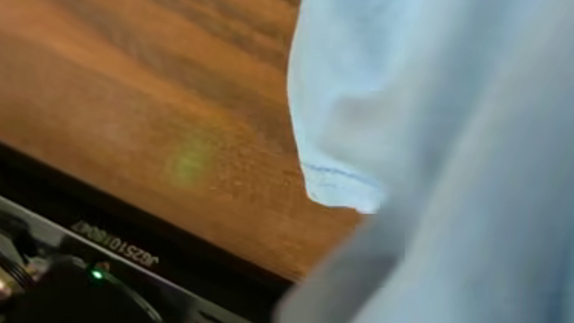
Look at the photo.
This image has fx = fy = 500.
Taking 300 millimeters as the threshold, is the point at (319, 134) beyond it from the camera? no
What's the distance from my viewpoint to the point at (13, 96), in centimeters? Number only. 22.5
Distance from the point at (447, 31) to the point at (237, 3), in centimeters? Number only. 5.9
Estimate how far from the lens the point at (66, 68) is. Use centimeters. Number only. 19.3
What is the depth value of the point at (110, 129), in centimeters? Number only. 21.0
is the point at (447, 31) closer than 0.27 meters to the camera yes
